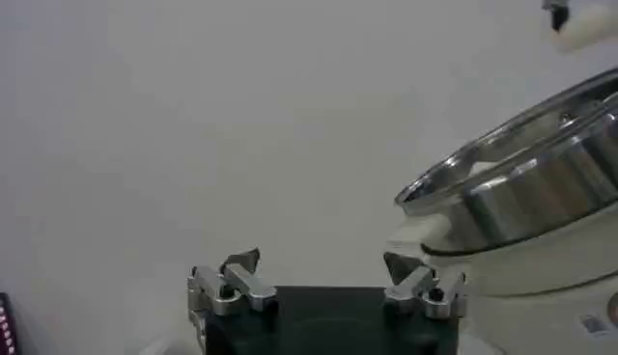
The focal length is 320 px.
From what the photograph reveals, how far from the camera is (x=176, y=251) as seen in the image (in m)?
0.614

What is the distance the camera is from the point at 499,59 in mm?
720

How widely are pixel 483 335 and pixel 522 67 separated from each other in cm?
62.5

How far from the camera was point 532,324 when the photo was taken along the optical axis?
312 mm

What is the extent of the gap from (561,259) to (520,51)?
0.635 meters

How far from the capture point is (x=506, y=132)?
1.592ft

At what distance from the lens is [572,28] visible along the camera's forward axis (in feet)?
1.399

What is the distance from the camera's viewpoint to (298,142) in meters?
0.650

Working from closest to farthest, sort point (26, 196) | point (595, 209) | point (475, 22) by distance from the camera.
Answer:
point (595, 209), point (26, 196), point (475, 22)

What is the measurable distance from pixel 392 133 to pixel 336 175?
0.152 m

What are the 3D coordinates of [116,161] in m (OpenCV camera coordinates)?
(-0.364, -0.031, 0.604)

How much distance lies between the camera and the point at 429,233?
0.339 metres

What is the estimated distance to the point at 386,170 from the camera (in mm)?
672

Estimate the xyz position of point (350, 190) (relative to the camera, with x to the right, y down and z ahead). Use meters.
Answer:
(0.089, 0.026, 0.660)

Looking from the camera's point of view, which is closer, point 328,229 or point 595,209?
point 595,209

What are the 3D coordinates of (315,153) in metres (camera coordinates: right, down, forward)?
(0.017, -0.049, 0.654)

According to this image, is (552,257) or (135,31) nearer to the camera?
(552,257)

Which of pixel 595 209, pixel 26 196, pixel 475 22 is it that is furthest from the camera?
pixel 475 22

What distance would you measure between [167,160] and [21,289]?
1.179 ft

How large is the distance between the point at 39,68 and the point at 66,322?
1.568 feet

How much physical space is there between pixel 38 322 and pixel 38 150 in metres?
0.325

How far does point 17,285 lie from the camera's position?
0.592m
